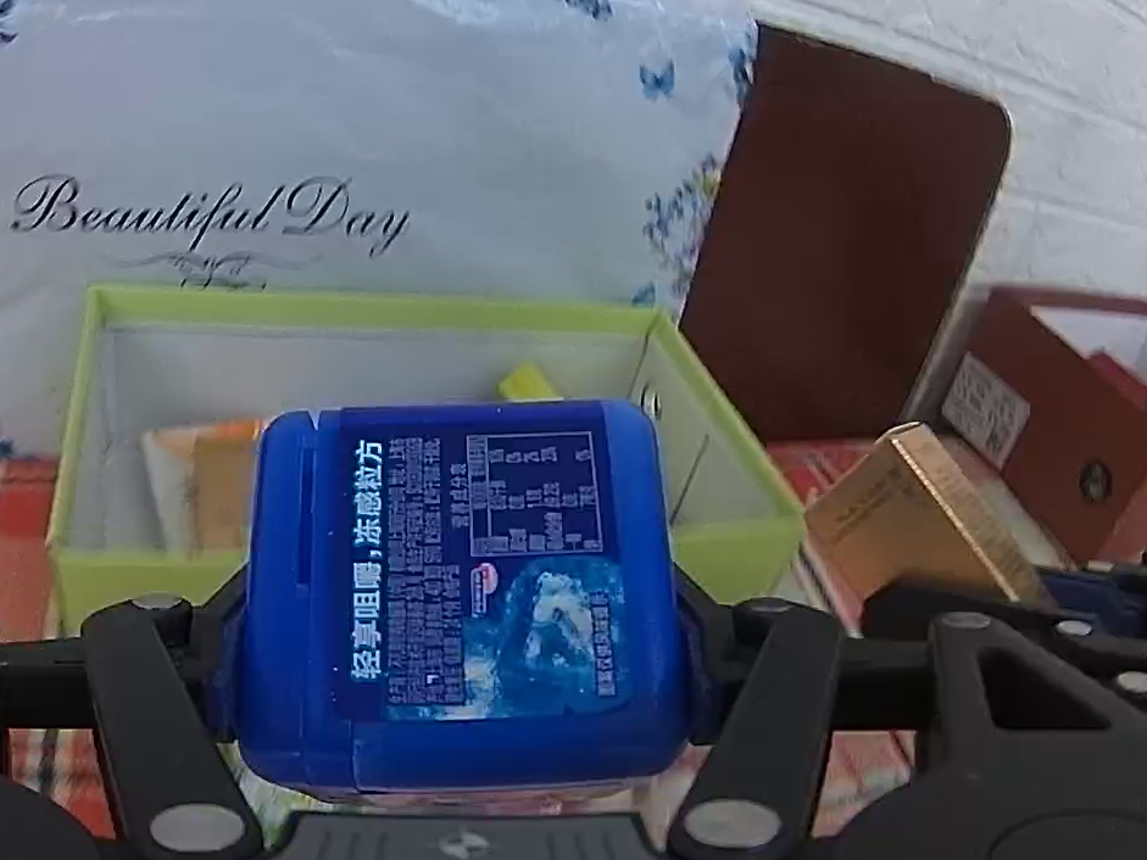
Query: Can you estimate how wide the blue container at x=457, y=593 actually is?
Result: Approx. 0.052 m
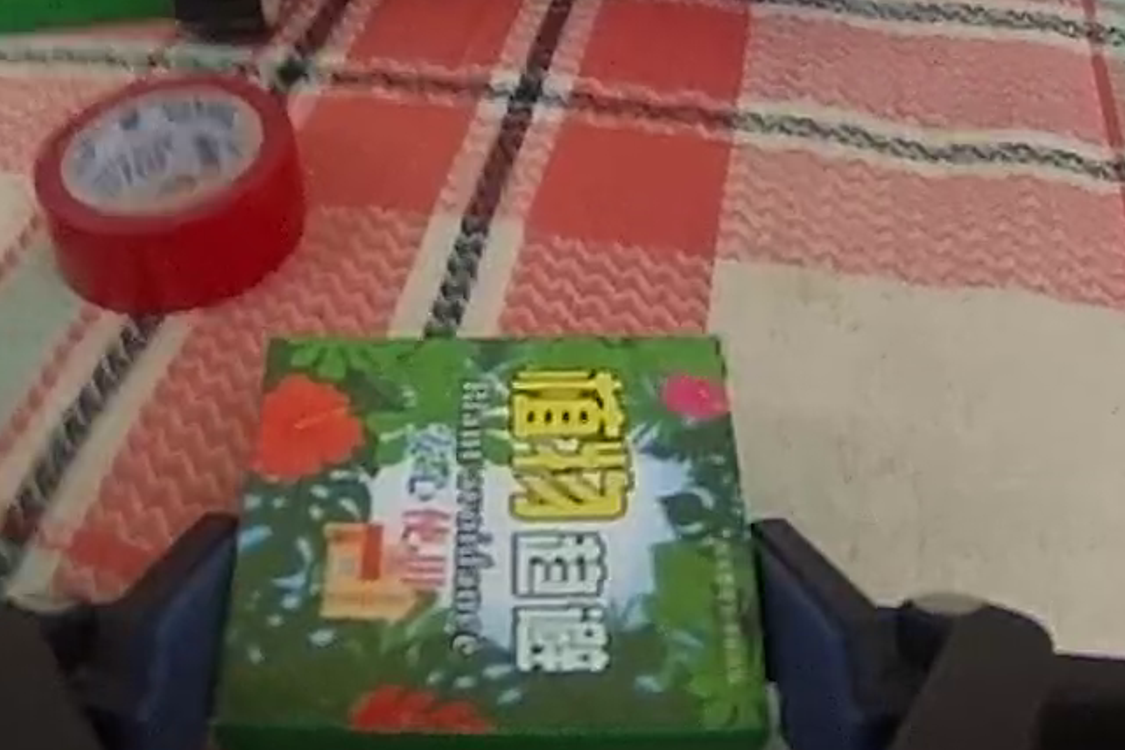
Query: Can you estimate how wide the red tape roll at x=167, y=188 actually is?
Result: Approx. 0.044 m
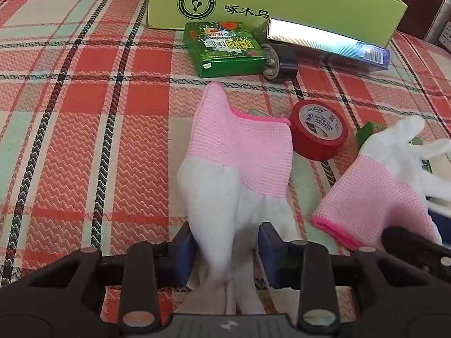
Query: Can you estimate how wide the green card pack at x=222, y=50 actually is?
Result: Approx. 0.064 m
